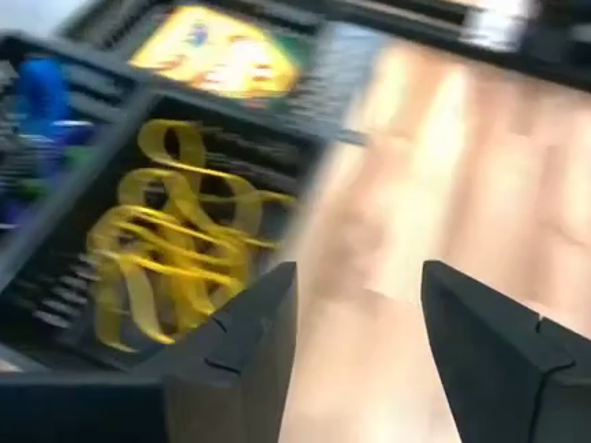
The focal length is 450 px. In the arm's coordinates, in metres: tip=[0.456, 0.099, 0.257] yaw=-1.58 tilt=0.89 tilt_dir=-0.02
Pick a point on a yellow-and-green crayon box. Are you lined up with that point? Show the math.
Yellow-and-green crayon box: at (215, 59)
Where the gripper would land, going straight down: (333, 407)
Error right in the picture ≈ -0.080 m
Error up in the picture ≈ 0.191 m
Picture right, in the arm's axes = (cos(yaw), sin(yaw)) = (cos(-1.58), sin(-1.58)) = (-0.009, -1.000)
Picture up, in the arm's axes = (-sin(yaw), cos(yaw)) = (1.000, -0.009)
Move = error right × picture right + error up × picture up = -0.080 × (-0.009, -1.000) + 0.191 × (1.000, -0.009) = (0.192, 0.078) m
New position = tip + move = (0.456, 0.099) + (0.192, 0.078) = (0.648, 0.177) m
Distance to move = √(0.192² + 0.078²) = 0.207 m
Lined up (within 0.02 m)? 0.207 ≥ 0.02, so no
